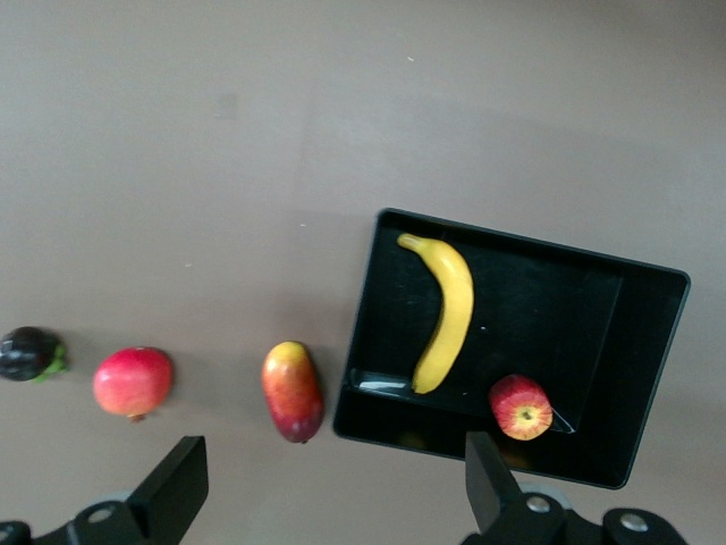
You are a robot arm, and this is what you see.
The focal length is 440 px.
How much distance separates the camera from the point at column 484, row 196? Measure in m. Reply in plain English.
The point at column 484, row 196 appears at a camera distance of 0.518 m.
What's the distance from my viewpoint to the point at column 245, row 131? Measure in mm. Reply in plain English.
Along the camera's viewing axis, the point at column 245, row 131 is 505 mm out.
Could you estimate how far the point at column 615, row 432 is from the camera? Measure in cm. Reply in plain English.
Seen from the camera, the point at column 615, row 432 lies at a depth of 49.6 cm.
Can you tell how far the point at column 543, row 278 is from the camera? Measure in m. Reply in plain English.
The estimated depth of the point at column 543, row 278 from the camera is 0.532 m.
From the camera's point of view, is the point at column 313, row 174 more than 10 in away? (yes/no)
Yes.
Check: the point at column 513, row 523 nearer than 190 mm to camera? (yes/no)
Yes.
